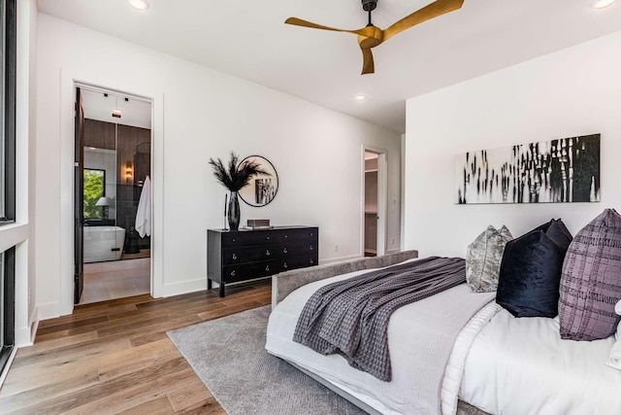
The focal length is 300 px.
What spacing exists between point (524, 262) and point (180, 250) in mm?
3277

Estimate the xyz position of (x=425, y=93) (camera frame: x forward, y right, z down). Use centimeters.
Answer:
(420, 163, -161)

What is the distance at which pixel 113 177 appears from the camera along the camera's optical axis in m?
5.21

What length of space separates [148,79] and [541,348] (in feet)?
12.8

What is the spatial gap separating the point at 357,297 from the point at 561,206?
8.93ft

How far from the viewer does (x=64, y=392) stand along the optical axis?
65.8 inches

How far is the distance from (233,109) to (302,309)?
3013mm

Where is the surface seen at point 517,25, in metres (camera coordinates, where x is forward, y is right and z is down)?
(2.66, 1.86, -1.63)

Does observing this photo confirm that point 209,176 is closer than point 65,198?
No

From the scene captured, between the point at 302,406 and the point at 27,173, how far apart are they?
2482 millimetres

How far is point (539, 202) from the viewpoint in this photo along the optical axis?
310 centimetres

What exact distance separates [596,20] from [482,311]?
2.91 meters

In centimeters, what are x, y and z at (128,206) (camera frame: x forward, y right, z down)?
(537, -330, -2)

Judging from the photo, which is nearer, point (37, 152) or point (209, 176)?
point (37, 152)

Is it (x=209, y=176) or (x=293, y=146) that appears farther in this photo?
(x=293, y=146)

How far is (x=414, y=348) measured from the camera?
1.33 m

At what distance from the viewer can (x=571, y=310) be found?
4.14 ft

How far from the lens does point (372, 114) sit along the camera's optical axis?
17.3ft

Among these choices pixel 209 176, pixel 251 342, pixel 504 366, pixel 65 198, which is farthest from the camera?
pixel 209 176

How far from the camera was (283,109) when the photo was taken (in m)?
4.44

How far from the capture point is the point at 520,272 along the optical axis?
5.12ft

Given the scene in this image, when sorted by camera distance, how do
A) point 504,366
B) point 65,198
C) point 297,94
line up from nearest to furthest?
point 504,366
point 65,198
point 297,94

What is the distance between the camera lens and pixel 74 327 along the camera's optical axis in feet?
8.28
